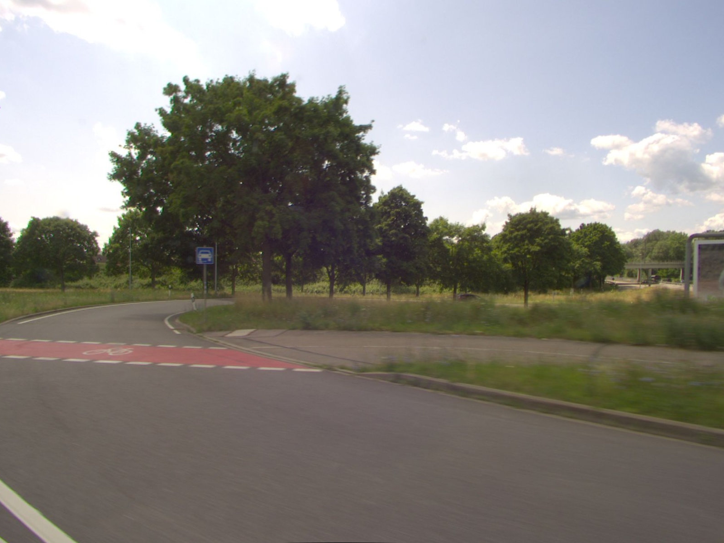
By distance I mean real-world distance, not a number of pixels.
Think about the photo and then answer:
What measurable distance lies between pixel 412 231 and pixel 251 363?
143ft

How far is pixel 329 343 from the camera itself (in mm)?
11790

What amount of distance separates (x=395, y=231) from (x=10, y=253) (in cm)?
5084

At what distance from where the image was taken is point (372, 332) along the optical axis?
1331 centimetres

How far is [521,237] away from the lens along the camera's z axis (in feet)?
195

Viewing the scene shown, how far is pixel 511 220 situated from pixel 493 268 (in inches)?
427

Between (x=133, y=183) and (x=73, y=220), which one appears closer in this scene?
(x=133, y=183)

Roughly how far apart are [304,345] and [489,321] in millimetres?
5200

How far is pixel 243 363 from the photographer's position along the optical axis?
9104 millimetres

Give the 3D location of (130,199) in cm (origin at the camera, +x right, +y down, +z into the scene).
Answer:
(-1315, -393, 2459)

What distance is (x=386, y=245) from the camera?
50.2m

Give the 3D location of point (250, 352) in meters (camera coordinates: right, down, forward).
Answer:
(-2.82, 1.97, 11.10)

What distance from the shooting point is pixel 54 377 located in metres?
7.08

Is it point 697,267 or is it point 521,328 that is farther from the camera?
point 697,267

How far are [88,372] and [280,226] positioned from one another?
1633 centimetres

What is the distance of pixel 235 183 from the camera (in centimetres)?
1929

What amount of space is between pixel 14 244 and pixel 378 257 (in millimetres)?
50037

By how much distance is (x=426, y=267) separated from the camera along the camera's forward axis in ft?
171

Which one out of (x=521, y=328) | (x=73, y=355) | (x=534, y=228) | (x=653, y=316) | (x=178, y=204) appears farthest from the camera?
(x=534, y=228)

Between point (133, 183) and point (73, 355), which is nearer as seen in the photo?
point (73, 355)

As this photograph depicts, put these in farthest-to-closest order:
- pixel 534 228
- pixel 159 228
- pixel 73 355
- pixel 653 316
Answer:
pixel 534 228 > pixel 159 228 > pixel 653 316 > pixel 73 355

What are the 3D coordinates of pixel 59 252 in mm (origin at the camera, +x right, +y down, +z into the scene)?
(-42759, -2551, 60530)

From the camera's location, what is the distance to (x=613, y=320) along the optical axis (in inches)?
475
